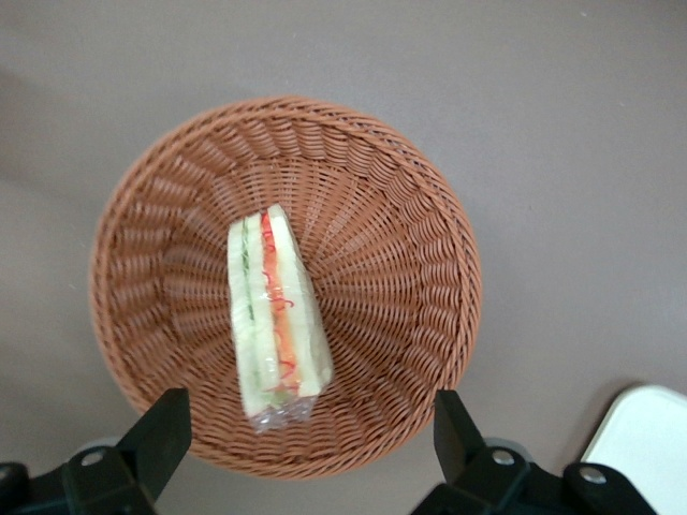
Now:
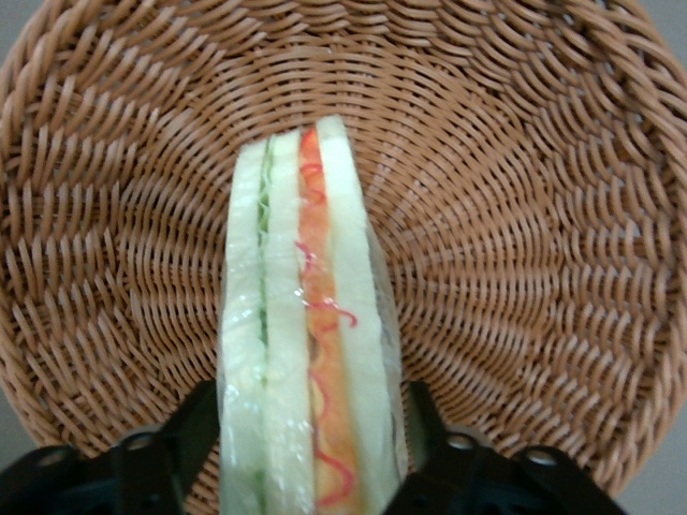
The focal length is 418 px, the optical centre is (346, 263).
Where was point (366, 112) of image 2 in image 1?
[295, 197]
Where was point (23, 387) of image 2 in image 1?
[124, 371]
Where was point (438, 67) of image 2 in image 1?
[331, 168]
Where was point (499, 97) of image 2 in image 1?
[367, 180]
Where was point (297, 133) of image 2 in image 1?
[259, 214]
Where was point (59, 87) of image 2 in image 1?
[135, 209]
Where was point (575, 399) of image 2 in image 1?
[434, 340]
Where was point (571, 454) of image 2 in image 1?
[432, 371]
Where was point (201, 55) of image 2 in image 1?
[202, 179]
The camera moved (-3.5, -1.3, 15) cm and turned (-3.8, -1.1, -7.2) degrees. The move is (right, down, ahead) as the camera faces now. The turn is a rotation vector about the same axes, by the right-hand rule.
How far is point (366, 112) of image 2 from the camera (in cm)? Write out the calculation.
In image 1: (295, 197)
Lens distortion: small
With the camera's turn undone = (295, 197) rotated by (3.8, 1.1, 7.2) degrees = (313, 163)
Disparity in x = 313 − 366 = -53 px
Pixels from centre = 313 − 346 = -33 px
Depth = (focal length × move right − pixels from centre × move ahead) ÷ disparity = (418 × (-3.5) − (-33) × 15) ÷ (-53) = (-1463 − (-495)) ÷ (-53) = -968 ÷ (-53) = 18.3 cm
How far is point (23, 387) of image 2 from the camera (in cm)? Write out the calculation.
In image 1: (124, 371)
Lens distortion: small
With the camera's turn undone = (124, 371) rotated by (3.8, 1.1, 7.2) degrees = (127, 314)
Disparity in x = 127 − 23 = 104 px
Pixels from centre = 127 − 346 = -219 px
Depth = (focal length × move right − pixels from centre × move ahead) ÷ disparity = (418 × (-3.5) − (-219) × 15) ÷ 104 = (-1463 − (-3285)) ÷ 104 = 1822 ÷ 104 = 17.5 cm
